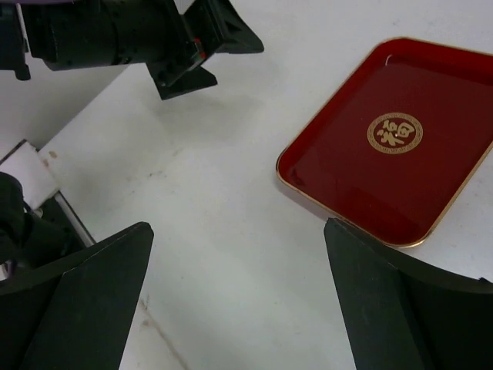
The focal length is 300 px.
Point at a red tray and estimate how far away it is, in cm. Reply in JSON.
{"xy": [390, 150], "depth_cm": 31.8}
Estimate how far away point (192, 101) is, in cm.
47.6
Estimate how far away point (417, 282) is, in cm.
7.1
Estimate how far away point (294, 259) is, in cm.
30.0
